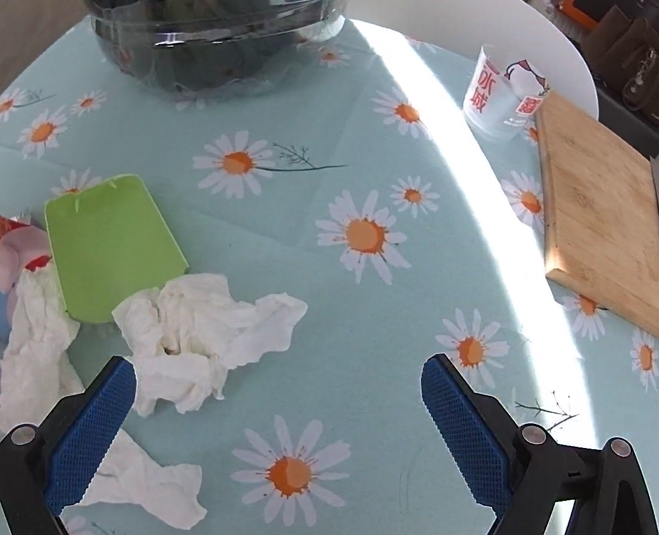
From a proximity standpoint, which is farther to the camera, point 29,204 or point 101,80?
point 101,80

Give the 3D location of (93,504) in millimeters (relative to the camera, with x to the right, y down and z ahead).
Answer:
(-132, 143, 145)

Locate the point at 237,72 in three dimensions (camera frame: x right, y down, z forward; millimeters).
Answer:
(-67, -153, 247)

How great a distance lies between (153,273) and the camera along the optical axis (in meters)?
0.191

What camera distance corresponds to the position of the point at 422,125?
0.292 metres

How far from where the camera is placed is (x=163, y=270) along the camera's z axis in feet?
0.629

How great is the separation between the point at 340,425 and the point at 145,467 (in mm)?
111

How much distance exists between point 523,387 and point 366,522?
0.439 feet

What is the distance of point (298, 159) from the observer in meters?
0.258

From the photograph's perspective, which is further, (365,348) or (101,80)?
(101,80)

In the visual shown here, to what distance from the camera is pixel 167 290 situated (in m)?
0.175

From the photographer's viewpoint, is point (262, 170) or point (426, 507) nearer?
point (426, 507)

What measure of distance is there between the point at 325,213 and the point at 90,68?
0.307 metres

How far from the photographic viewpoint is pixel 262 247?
22.6cm

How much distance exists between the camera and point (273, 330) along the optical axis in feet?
0.529

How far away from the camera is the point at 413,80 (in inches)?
12.54

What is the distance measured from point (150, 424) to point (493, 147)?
1.124 ft
